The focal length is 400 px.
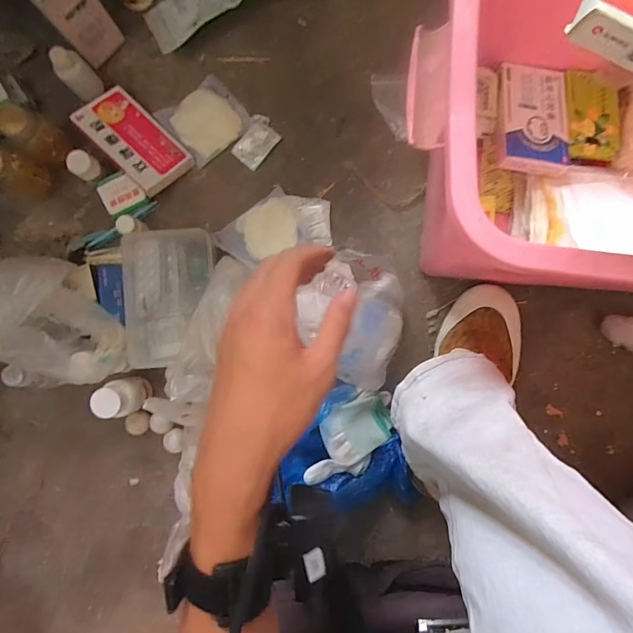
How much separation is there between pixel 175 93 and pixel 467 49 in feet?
1.393

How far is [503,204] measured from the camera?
1.680ft

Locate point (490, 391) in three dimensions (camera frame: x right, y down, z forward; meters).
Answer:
(0.159, 0.068, 0.363)

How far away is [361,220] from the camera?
1.823 feet

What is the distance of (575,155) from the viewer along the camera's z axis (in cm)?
48.5

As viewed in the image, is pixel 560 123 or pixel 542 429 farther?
pixel 542 429

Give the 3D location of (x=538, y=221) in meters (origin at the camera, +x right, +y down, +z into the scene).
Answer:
(0.268, -0.115, 0.480)

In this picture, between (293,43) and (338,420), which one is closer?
(338,420)

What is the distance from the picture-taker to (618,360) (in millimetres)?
543

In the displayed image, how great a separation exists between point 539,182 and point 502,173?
46mm

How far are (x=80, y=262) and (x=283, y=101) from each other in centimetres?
35.6

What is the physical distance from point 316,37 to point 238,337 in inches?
20.17

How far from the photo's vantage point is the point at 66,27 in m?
0.484

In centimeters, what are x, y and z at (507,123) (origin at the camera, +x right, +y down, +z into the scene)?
(22.5, -22.8, 47.1)

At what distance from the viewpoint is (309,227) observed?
0.543 metres

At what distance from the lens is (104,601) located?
554 mm

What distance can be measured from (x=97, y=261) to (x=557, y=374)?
642mm

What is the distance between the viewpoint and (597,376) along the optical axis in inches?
21.46

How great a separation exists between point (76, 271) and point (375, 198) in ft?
1.329

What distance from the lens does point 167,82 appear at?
558mm

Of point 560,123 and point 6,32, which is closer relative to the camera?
point 560,123
